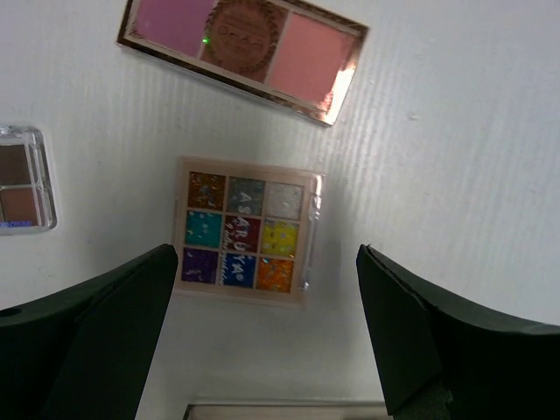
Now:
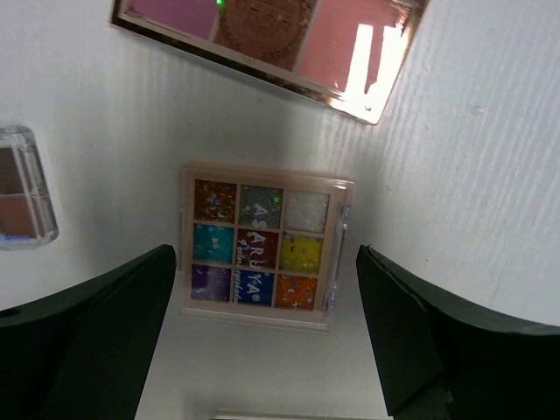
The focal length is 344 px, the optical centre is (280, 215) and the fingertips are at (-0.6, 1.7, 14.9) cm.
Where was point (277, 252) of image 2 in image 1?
[259, 237]
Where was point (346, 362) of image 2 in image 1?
[319, 342]
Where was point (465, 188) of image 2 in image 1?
[409, 181]
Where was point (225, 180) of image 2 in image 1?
[215, 172]
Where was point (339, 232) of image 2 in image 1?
[312, 219]
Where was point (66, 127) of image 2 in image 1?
[71, 128]
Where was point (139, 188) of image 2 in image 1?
[136, 181]
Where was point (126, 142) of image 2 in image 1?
[124, 141]
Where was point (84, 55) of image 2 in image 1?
[92, 68]
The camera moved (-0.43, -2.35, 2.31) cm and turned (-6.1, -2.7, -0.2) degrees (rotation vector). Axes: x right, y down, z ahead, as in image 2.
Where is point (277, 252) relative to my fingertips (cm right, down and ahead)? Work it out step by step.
Match in image 1: (259, 237)
Lens distortion: small
With the camera's turn undone = (259, 237) rotated by (6.1, 2.7, 0.2) degrees = (275, 200)
Shift in y = 200 - 252 = -52 px
Pixels from centre = 200 - 215 = -15 px
Depth = (focal length × move down - pixels from centre × move ahead) / shift = (344 × (-2.35) - (-15) × 2.31) / (-52) = (-808.4 - (-34.65)) / (-52) = -773.75 / (-52) = 14.9 cm
Right of the camera = (x - centre x) × depth / focal length = (277 - 280) × 14.9 / 344 = -0.1 cm
Down from the camera = (y - centre y) × depth / focal length = (252 - 215) × 14.9 / 344 = 1.6 cm
From the fingertips = (right, down, depth) - fingertips = (-0.1, 1.6, 14.9) - (-0.6, 1.7, 14.9) = (0.5, -0.1, 0.0) cm
Would the fingertips close on that exact spot? yes
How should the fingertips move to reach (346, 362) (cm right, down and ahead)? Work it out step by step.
Match in image 1: (319, 342)
Lens distortion: small
With the camera's turn undone = (319, 342) rotated by (6.1, 2.7, 0.2) degrees = (334, 303)
Shift in y = 303 - 362 = -59 px
Pixels from centre = 303 - 215 = 88 px
Depth = (focal length × move down - pixels from centre × move ahead) / shift = (344 × (-2.35) - 88 × 2.31) / (-59) = (-808.4 - 203.28) / (-59) = -1011.68 / (-59) = 17.1 cm
Right of the camera = (x - centre x) × depth / focal length = (346 - 280) × 17.1 / 344 = 3.3 cm
Down from the camera = (y - centre y) × depth / focal length = (362 - 215) × 17.1 / 344 = 7.3 cm
From the fingertips = (right, down, depth) - fingertips = (3.3, 7.3, 17.1) - (-0.6, 1.7, 14.9) = (3.9, 5.6, 2.2) cm
Would the fingertips close on that exact spot? no
